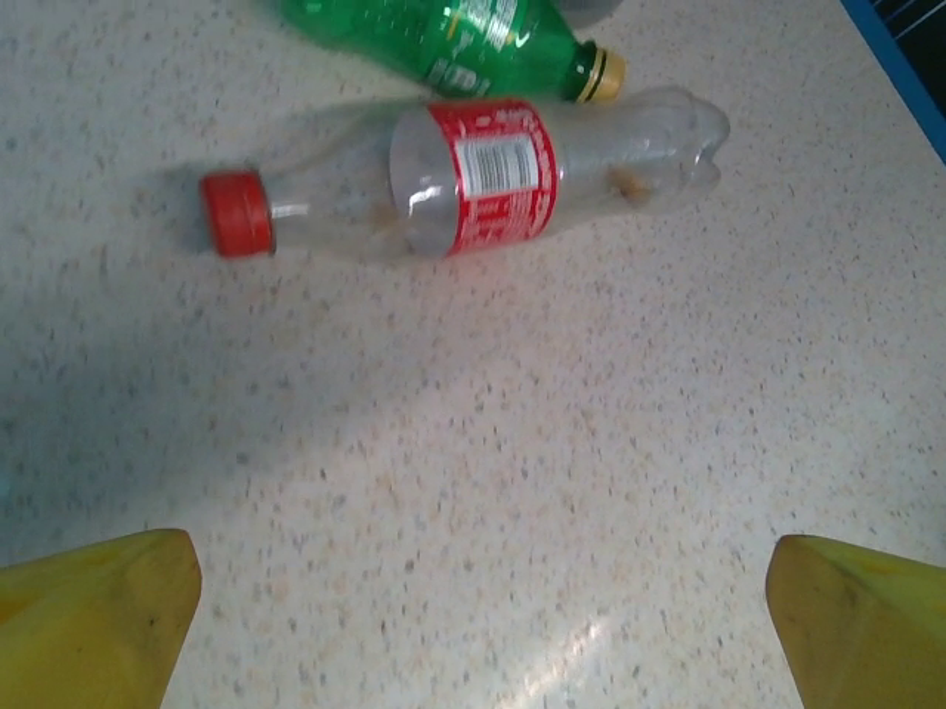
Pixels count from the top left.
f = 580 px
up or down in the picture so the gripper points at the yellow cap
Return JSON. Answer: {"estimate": "up"}
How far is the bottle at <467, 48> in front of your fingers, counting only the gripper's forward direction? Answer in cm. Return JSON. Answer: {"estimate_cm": 21.5}
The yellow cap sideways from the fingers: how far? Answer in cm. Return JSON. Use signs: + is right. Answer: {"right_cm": 6.0}
